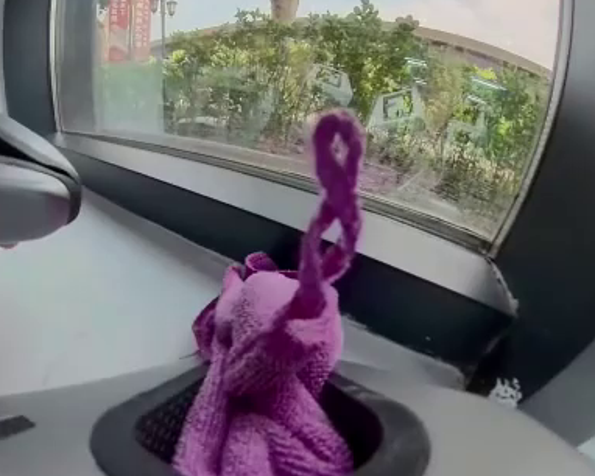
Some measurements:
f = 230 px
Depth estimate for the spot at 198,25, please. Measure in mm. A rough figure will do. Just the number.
193
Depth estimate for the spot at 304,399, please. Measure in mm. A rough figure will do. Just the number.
70
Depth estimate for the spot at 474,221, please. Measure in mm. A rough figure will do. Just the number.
167
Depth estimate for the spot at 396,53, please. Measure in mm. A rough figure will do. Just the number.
147
